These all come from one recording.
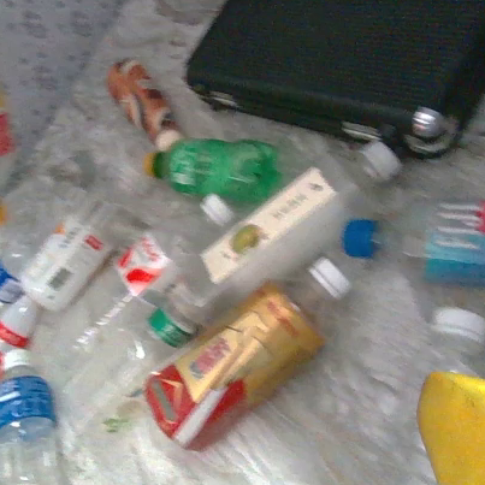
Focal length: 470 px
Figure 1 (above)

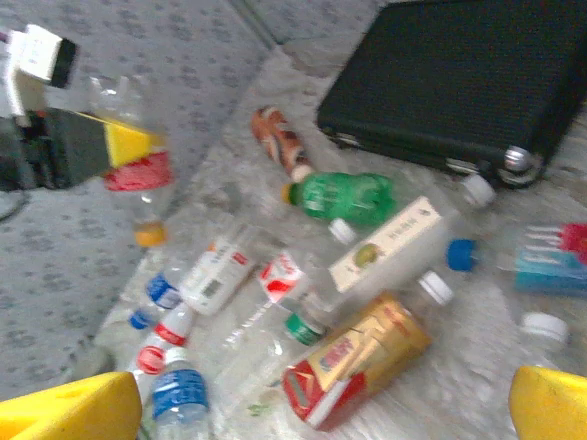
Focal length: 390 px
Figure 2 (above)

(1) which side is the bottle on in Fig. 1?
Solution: left
